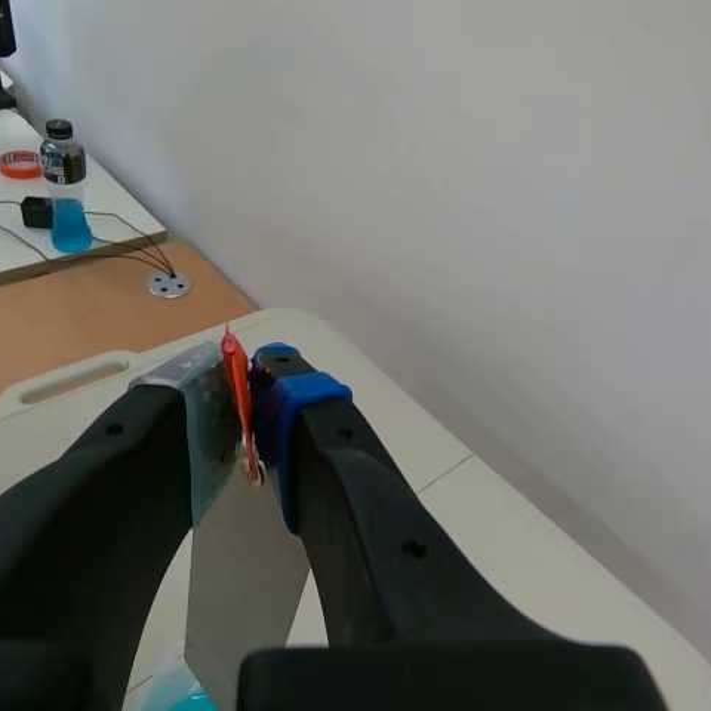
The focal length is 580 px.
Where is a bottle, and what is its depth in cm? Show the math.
Position in the image: (62, 154)
Edges: (59, 121), (73, 252)
Apparent span = sqrt((73 - 59)^2 + (252 - 121)^2) = 132 px
Real span: about 22.2 cm
Depth = focal length * real span / apparent span = 580 * 22.2 / 132 = 97.5 cm
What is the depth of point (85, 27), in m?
1.129
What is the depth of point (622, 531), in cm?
60.0
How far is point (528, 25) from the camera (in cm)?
50.5
